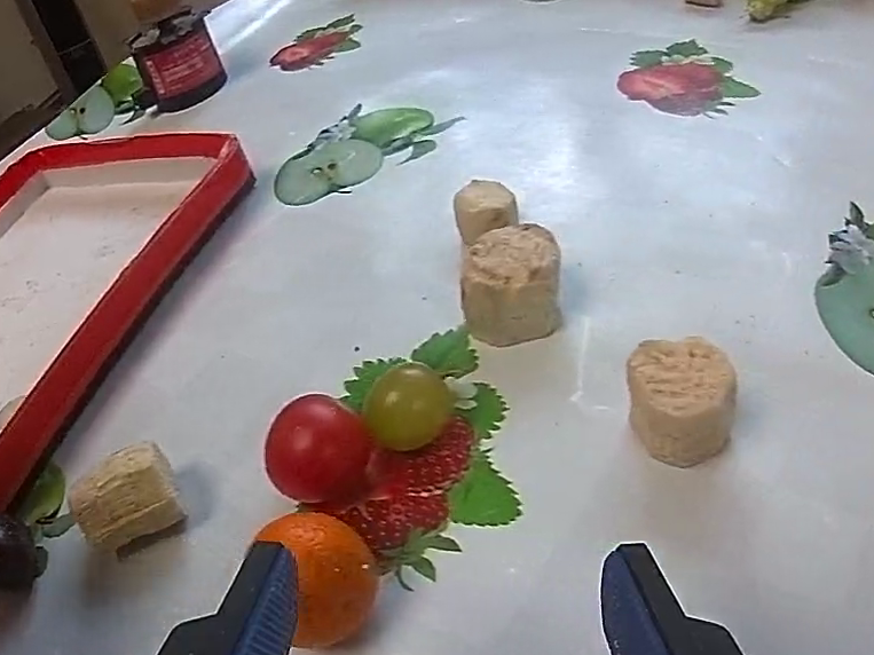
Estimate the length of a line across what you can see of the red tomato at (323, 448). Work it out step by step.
Actual size ≈ 3.3 cm
Opposite edges: (265, 448), (372, 448)
Size in the image = 372 - 265 = 107 px
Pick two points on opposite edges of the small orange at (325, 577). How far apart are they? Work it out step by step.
Actual size ≈ 3.5 cm
Opposite edges: (302, 511), (347, 638)
Size in the image = √((347 - 302)² + (638 - 511)²) = 135 px
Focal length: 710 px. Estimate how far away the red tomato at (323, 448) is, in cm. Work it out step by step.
Depth = focal length × actual size / size in the image = 710 × 3.3 / 107 = 21.9 cm
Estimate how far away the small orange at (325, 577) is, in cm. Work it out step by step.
Depth = focal length × actual size / size in the image = 710 × 3.5 / 135 = 18.4 cm
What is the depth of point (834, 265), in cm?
23.5
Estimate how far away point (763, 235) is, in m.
0.25
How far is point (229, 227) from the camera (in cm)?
33.0
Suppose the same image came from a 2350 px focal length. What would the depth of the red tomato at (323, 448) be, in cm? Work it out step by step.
Depth = focal length × actual size / size in the image = 2350 × 3.3 / 107 = 72.5 cm
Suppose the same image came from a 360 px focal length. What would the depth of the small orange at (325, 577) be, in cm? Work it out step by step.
Depth = focal length × actual size / size in the image = 360 × 3.5 / 135 = 9.3 cm
